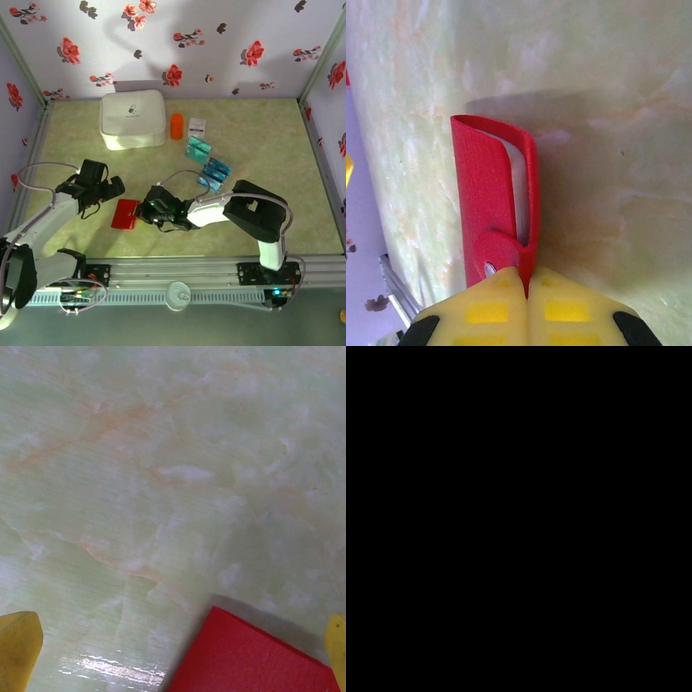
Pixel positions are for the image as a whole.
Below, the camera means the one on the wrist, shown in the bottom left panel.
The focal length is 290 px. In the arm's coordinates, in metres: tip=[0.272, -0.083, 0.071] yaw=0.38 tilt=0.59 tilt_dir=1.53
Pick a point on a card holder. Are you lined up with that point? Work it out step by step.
Card holder: at (251, 658)
Where the gripper would land: (153, 577)
Gap right in the picture ≈ 0.053 m
Gap up in the picture ≈ -0.044 m
Picture right, in the arm's axes = (cos(yaw), sin(yaw)) = (cos(0.38), sin(0.38)) = (0.929, 0.371)
Picture up, in the arm's axes = (-sin(yaw), cos(yaw)) = (-0.371, 0.929)
Move = gap right × picture right + gap up × picture up = 0.053 × (0.929, 0.371) + (-0.044) × (-0.371, 0.929) = (0.066, -0.021) m
Target = tip + move = (0.272, -0.083) + (0.066, -0.021) = (0.338, -0.104) m
Length of the move = √(0.066² + (-0.021)²) = 0.069 m
Lined up (within 0.02 m)? 0.069 ≥ 0.02, so no
